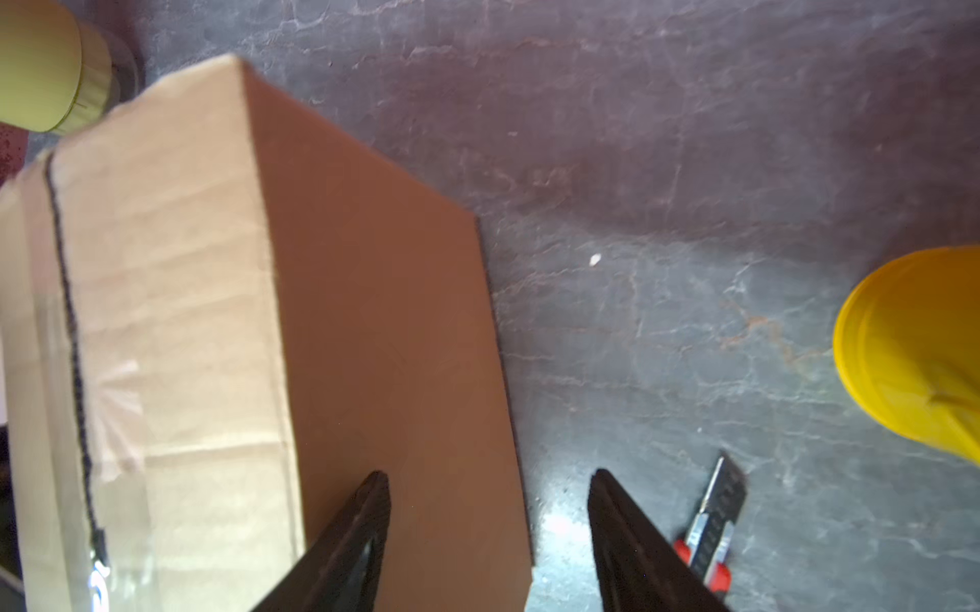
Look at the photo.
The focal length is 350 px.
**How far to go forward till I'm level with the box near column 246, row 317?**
1.3 centimeters

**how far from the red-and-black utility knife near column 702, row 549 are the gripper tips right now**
18.2 centimeters

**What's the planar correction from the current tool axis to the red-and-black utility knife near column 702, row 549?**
12.6 centimeters to the right; 12.1 centimeters down

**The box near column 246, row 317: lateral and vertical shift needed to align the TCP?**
5.7 centimeters to the left; 4.5 centimeters up

